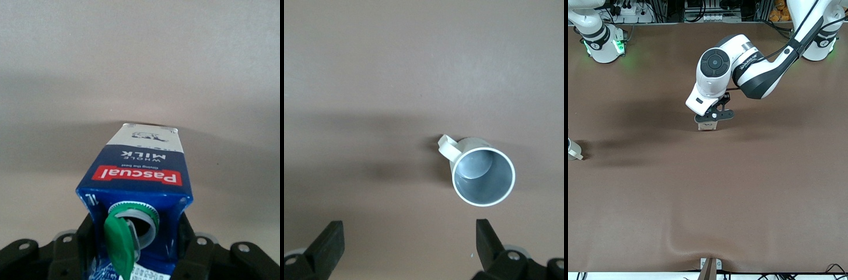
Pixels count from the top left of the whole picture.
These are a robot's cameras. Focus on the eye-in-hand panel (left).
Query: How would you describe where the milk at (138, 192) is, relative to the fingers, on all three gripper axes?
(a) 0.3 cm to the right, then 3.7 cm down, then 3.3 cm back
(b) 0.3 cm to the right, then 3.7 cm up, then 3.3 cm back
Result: b
